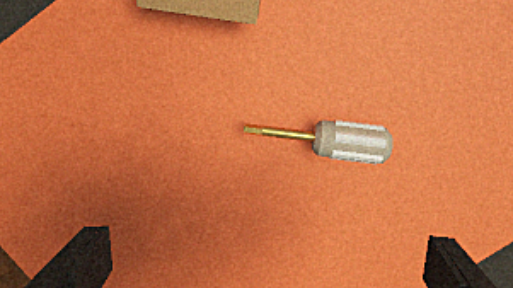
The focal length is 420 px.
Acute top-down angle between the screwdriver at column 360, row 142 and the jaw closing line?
Approx. 5 deg.

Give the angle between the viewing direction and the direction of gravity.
Approx. 14 deg.

